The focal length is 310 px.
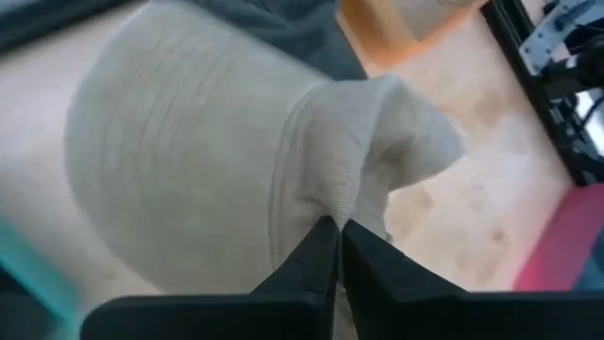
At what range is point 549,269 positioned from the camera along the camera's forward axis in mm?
413

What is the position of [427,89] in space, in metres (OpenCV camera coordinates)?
(0.161, -0.110, 0.398)

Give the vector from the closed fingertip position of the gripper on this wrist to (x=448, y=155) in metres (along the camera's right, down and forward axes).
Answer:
(0.053, -0.027, 0.024)

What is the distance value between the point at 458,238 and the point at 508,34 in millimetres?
327

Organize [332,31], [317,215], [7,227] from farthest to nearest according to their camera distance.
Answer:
[332,31] → [7,227] → [317,215]

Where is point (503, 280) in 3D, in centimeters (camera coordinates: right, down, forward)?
(27.9, 14.9, 42.3)

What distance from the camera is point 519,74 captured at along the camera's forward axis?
0.48 metres

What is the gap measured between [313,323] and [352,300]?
5.6 cm

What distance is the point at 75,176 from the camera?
0.23 meters

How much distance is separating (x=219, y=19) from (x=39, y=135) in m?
0.16

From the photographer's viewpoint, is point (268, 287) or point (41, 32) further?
point (41, 32)

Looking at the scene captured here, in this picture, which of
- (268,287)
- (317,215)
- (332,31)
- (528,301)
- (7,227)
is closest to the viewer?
(528,301)

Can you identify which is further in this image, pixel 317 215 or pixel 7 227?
pixel 7 227

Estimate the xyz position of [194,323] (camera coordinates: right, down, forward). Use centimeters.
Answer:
(-1.3, 1.8, 3.6)

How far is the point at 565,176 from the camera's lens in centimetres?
52.1

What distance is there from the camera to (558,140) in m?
0.51

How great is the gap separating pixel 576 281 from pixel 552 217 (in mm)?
135

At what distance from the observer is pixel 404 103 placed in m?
0.13

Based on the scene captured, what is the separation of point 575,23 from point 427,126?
0.61 metres

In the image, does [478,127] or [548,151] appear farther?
[548,151]

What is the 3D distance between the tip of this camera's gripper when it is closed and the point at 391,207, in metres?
0.26

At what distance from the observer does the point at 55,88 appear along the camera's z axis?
22.9 cm

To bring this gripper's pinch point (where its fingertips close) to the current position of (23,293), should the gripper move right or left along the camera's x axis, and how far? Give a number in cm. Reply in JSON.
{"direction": "left", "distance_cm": 17.8}

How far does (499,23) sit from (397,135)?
1.565 ft

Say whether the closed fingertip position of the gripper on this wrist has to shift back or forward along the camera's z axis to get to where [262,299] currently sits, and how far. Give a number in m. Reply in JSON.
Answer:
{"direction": "back", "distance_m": 0.074}

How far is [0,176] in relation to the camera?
0.21 metres

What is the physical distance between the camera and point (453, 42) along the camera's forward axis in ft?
1.42
